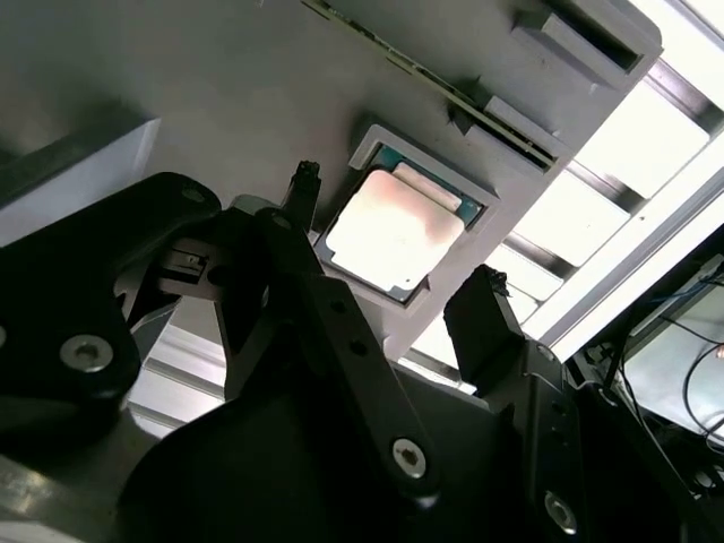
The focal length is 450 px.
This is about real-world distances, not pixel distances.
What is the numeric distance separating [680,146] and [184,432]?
20.2cm

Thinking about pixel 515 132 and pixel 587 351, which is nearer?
pixel 515 132

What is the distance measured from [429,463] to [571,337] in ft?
0.629

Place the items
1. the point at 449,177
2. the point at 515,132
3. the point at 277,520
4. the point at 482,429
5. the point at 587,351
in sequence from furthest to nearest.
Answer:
the point at 587,351
the point at 449,177
the point at 515,132
the point at 482,429
the point at 277,520

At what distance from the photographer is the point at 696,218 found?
192mm

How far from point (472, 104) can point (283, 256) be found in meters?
0.083

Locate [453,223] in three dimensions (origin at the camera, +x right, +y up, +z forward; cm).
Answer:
(3.5, 1.7, 17.0)

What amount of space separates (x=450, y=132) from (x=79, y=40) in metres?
0.133

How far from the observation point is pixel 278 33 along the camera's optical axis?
150 mm

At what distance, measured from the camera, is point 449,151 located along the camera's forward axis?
0.556 feet

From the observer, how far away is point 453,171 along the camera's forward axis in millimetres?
163

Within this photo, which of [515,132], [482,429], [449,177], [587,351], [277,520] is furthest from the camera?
[587,351]

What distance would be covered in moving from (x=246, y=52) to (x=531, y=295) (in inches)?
6.38

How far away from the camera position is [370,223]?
17.0 centimetres

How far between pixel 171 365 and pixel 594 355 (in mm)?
1330

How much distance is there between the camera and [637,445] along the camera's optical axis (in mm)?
92

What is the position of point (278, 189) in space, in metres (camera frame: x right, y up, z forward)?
(-0.032, 0.032, 0.180)

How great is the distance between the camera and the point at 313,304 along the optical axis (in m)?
0.085

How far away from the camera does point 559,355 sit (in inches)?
9.22

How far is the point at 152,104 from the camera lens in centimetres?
16.3

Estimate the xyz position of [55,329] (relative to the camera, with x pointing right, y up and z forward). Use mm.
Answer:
(-42, -8, 62)

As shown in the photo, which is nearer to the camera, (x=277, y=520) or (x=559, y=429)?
(x=277, y=520)

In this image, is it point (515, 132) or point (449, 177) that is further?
point (449, 177)
